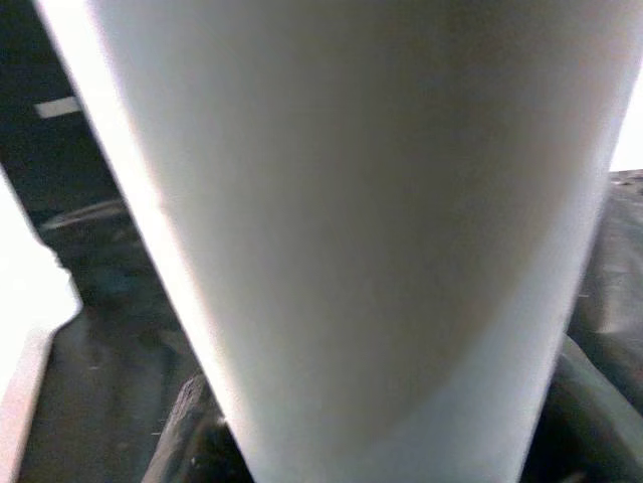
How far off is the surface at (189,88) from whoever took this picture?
About 0.037m from the camera.
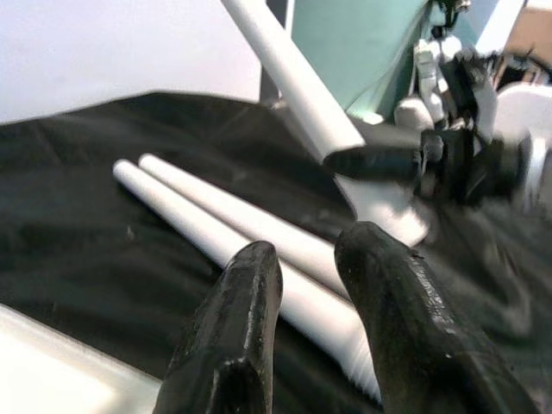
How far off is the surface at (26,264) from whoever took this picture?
About 0.269m from the camera.
